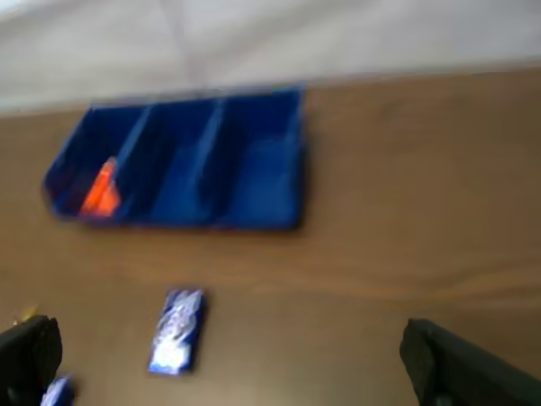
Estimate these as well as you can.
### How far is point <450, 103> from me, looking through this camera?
491 millimeters

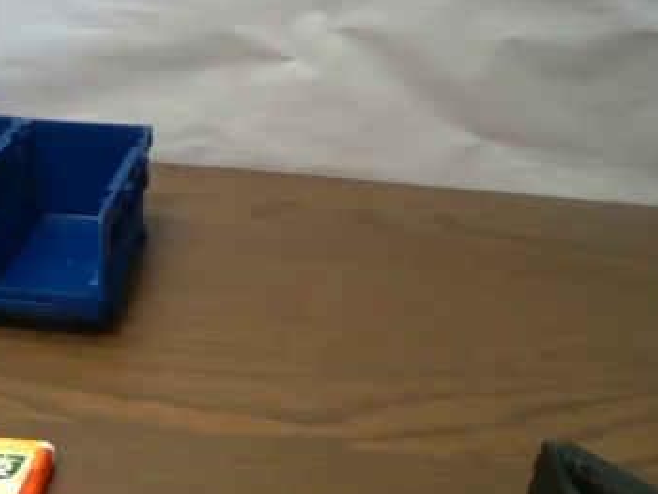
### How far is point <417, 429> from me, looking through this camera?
342 millimeters

